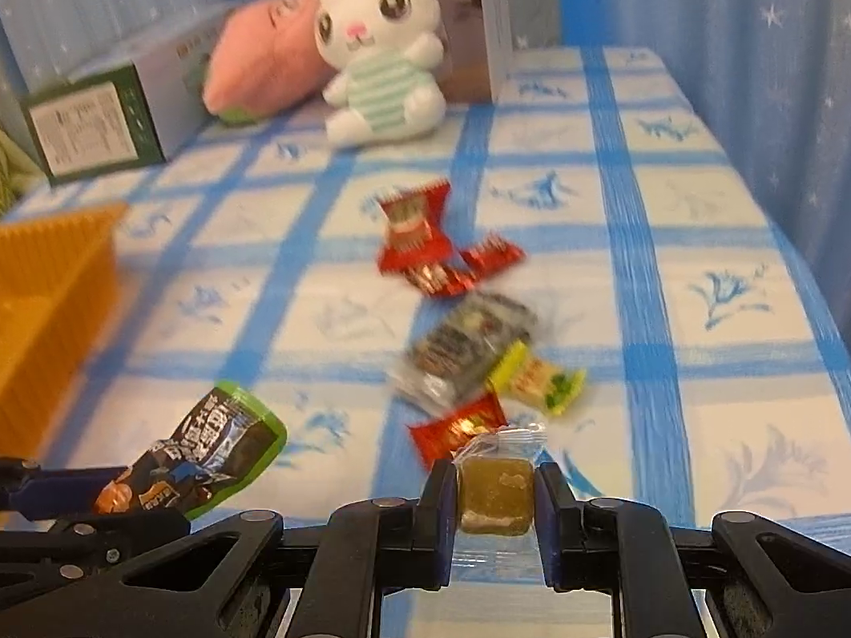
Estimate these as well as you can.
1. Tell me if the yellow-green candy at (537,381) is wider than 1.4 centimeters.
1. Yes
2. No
1.
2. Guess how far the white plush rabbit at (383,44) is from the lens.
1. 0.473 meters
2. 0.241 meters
1.
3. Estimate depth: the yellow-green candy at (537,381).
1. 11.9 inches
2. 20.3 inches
1.
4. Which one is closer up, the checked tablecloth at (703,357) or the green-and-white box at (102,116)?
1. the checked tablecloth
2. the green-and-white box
1.
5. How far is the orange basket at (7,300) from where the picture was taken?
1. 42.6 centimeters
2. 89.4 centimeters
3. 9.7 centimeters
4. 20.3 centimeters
1.
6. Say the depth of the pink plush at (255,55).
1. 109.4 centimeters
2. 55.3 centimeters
2.
